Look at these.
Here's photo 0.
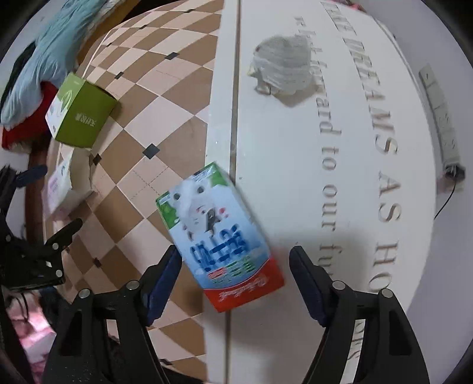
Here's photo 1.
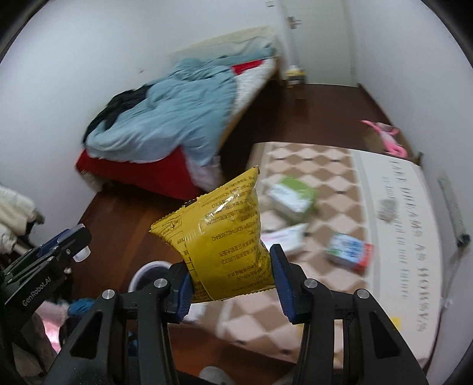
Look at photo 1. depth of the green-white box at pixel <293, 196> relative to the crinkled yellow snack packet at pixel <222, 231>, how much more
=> 0.264 m
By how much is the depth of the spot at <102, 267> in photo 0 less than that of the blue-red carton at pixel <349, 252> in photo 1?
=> 0.117 m
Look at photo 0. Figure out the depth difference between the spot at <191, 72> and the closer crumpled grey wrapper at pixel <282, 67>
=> 0.042 m
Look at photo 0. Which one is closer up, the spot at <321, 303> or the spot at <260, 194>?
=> the spot at <321, 303>
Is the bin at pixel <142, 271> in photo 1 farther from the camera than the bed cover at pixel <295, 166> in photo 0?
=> yes
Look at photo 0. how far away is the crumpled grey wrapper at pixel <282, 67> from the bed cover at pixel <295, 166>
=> 0.076 m
